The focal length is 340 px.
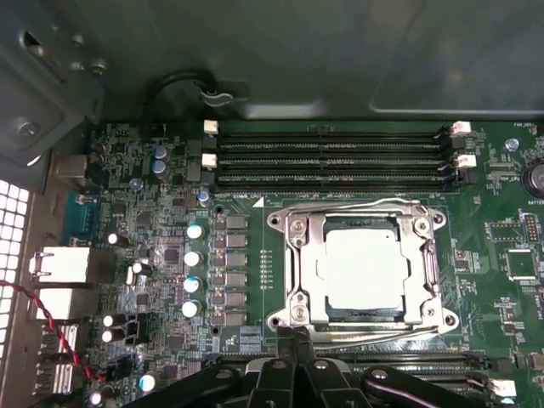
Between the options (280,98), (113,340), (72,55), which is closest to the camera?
(72,55)

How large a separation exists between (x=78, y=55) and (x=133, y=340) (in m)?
0.136

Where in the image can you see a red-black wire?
[52,327]

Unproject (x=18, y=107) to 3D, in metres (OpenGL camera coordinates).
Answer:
(-0.095, 0.038, -0.125)

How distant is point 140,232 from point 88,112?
69 mm

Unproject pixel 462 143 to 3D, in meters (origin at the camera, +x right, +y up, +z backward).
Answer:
(0.105, 0.036, -0.184)

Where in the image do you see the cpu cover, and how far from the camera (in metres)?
(422, 264), 0.181 metres

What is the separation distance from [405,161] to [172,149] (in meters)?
0.140

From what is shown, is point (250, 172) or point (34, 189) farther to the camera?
point (250, 172)

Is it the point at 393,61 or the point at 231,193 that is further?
the point at 231,193

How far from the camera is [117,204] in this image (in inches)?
7.68

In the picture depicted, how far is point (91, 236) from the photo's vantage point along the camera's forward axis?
18.8 cm

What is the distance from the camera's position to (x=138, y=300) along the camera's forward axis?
0.182 metres

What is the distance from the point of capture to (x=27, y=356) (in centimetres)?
15.3

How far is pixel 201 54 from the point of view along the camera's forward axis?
0.157m

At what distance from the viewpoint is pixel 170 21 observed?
137mm

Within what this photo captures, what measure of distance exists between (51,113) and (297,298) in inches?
5.63

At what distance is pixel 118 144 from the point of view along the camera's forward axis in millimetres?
204

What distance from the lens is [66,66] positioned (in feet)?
0.459
